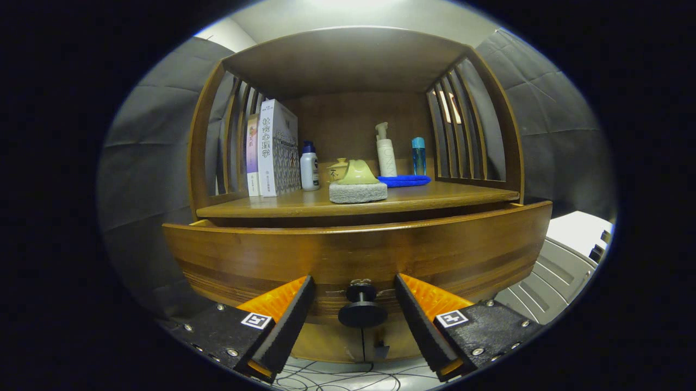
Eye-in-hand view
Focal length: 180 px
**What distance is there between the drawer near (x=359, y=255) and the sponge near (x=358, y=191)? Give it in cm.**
9.0cm.

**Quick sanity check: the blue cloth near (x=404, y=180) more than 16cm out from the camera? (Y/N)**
Y.

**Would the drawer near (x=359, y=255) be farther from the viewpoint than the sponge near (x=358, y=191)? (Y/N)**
N.

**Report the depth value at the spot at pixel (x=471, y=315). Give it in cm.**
5.5cm.

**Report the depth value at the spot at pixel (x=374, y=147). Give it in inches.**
20.8in.

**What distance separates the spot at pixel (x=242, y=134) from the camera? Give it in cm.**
34.0cm.

